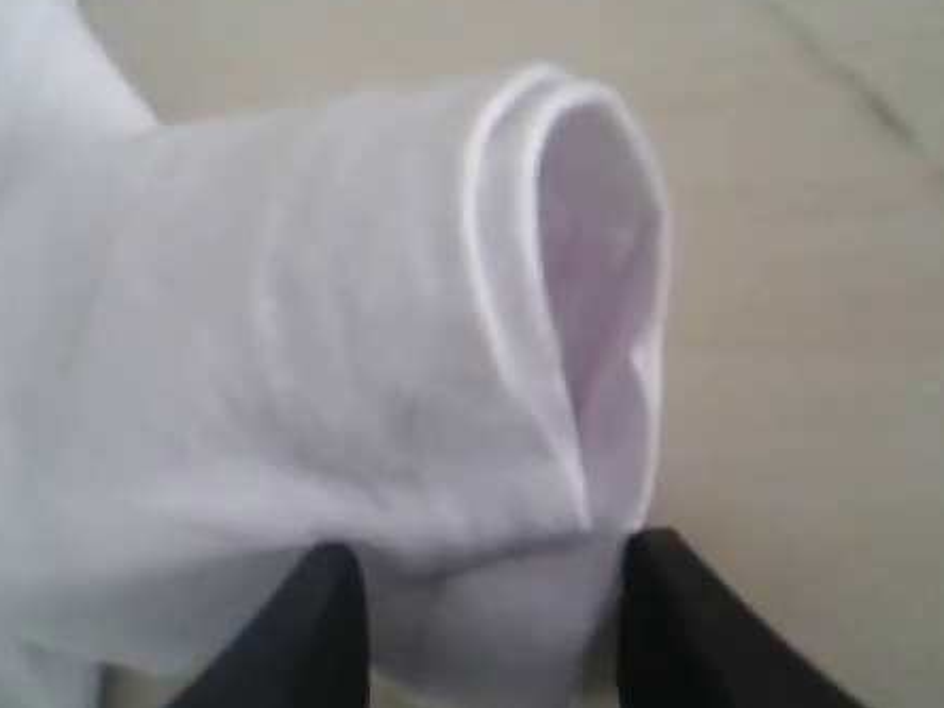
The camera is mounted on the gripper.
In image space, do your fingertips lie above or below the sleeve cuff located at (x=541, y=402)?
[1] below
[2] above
1
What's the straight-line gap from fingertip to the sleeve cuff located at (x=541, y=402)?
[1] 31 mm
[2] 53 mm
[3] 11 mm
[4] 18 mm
1
